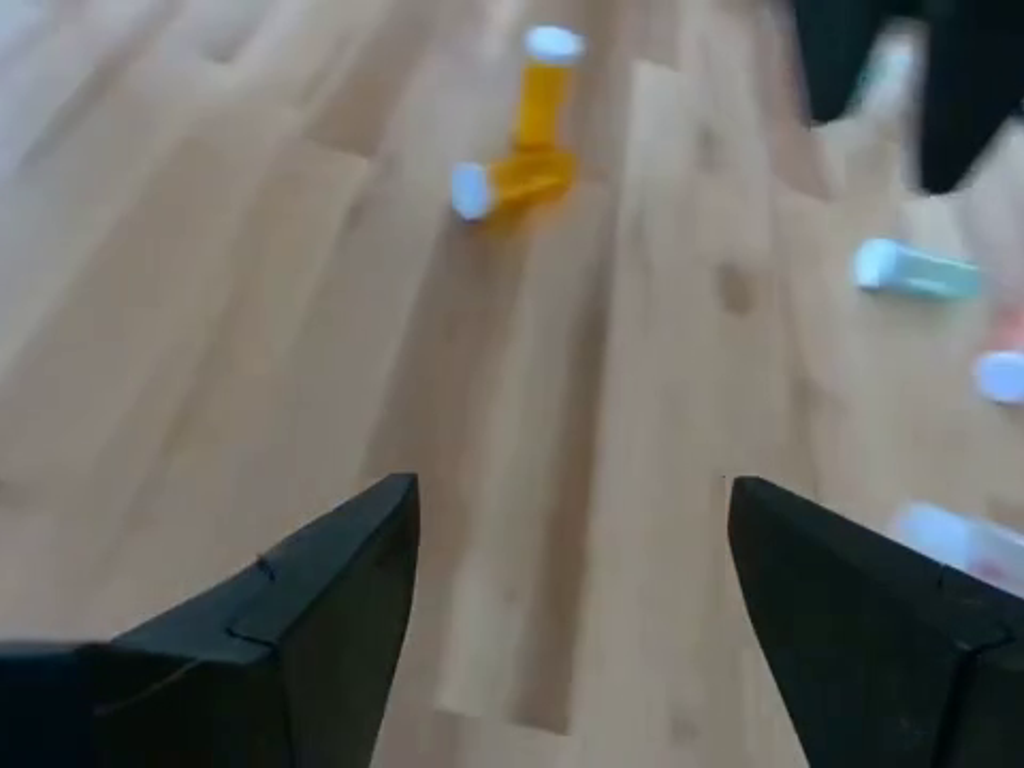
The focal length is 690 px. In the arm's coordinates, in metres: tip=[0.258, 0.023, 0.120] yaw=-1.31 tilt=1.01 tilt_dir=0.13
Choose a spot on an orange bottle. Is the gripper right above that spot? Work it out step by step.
Orange bottle: at (555, 45)
Going straight down, the gripper lands at: (468, 708)
Error right in the image ≈ 0.018 m
Error up in the image ≈ 0.293 m
Image right, in the arm's axes = (cos(yaw), sin(yaw)) = (cos(-1.31), sin(-1.31)) = (0.258, -0.966)
Image up, in the arm's axes = (-sin(yaw), cos(yaw)) = (0.966, 0.258)
Move = error right · image right + error up · image up = 0.018 · (0.258, -0.966) + 0.293 · (0.966, 0.258) = (0.288, 0.058) m
New position = tip + move = (0.258, 0.023) + (0.288, 0.058) = (0.546, 0.081) m
Length of the move = √(0.288² + 0.058²) = 0.294 m
Lined up (within 0.02 m)? 0.294 ≥ 0.02, so no
